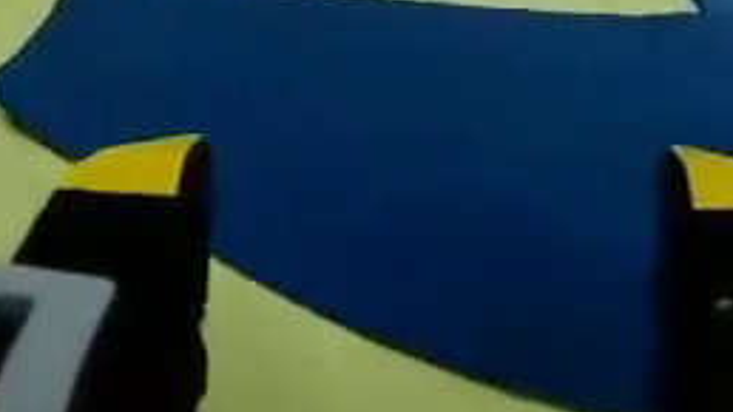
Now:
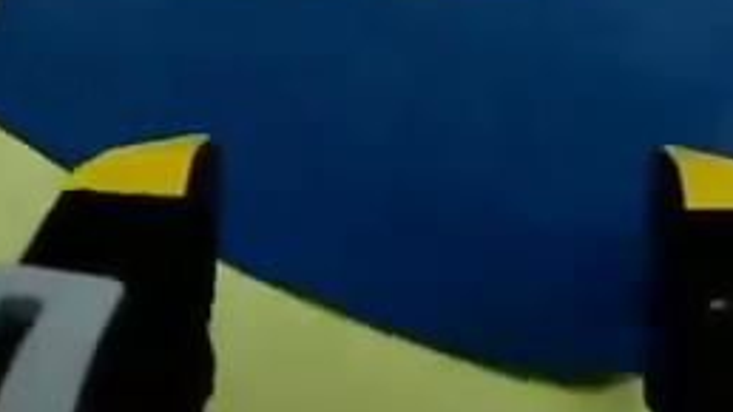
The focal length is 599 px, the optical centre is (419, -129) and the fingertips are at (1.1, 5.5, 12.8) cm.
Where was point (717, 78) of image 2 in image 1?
out of view
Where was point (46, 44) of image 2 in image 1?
[112, 66]
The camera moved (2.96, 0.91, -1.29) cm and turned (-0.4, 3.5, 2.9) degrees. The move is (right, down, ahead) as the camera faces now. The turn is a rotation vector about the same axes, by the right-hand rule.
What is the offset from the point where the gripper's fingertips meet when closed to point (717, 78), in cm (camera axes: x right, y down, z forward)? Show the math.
Match in image 1: out of view, so can't triangulate
Depth ≈ 16.0 cm
Right of the camera ≈ 9.1 cm
Down from the camera ≈ 6.3 cm
From the fingertips = (right, down, depth) − fingertips = (9.1, 6.3, 16.0) − (1.1, 5.5, 12.8) = (8.0, 0.8, 3.2) cm
Would the fingertips close on that exact spot? no
